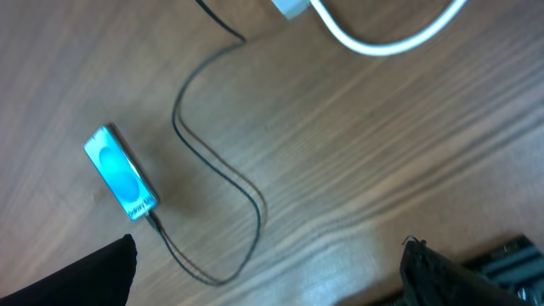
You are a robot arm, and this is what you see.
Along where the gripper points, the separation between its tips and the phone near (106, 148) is three hundred nine millimetres.
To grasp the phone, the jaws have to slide left.
